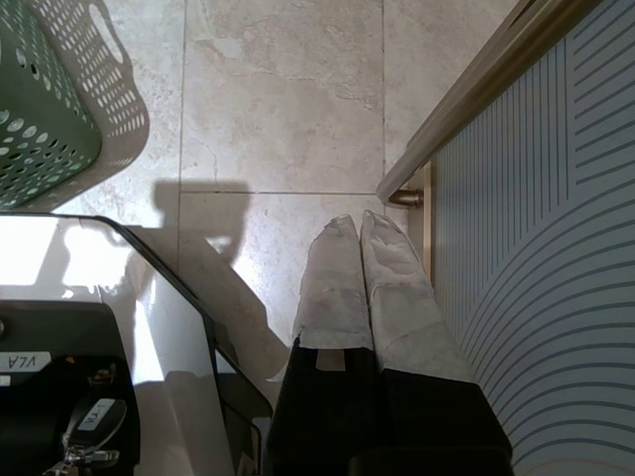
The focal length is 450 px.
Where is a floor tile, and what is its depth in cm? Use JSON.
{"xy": [282, 70], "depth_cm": 74.3}
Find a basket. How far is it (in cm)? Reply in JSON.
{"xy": [22, 141], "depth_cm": 52.1}
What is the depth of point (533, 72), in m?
0.358
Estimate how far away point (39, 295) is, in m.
0.465
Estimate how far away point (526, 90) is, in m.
0.368
